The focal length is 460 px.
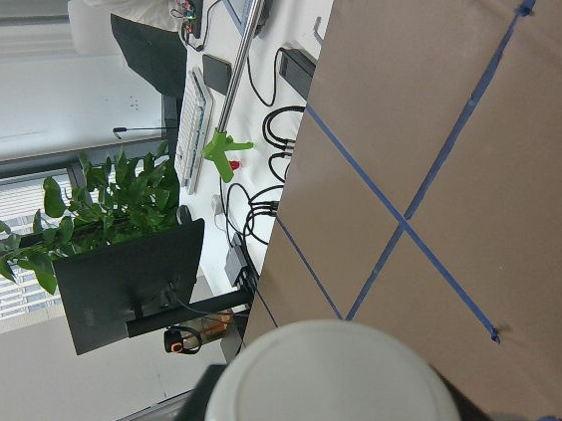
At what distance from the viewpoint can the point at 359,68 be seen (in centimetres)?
55.1

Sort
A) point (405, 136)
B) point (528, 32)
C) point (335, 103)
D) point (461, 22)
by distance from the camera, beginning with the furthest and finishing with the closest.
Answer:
point (335, 103), point (405, 136), point (461, 22), point (528, 32)

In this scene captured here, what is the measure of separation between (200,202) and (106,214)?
1649mm

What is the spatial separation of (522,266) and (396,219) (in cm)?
16.5

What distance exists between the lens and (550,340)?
0.408 meters

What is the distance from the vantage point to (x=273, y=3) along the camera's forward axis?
2.711 feet

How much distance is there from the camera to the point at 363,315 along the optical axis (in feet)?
2.187

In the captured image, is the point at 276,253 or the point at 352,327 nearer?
the point at 352,327

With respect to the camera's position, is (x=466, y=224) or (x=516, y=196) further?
(x=466, y=224)

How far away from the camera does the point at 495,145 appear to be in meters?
0.412

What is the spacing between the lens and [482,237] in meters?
0.448

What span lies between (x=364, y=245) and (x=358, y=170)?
0.337ft

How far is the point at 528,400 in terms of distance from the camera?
1.456ft

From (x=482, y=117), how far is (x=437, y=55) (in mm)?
78

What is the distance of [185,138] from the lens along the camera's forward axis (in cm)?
135.4

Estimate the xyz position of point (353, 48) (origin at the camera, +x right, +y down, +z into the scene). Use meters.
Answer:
(0.086, -0.193, 0.551)

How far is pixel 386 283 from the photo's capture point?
601 mm

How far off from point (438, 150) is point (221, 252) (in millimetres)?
988

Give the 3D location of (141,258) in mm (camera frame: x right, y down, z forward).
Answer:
(-299, 103, 999)

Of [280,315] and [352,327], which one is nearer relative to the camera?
[352,327]

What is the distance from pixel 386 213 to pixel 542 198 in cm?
20.5

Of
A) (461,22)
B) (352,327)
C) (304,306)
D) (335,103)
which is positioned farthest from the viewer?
(304,306)

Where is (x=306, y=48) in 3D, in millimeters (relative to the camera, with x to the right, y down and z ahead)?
(42, -267, 763)
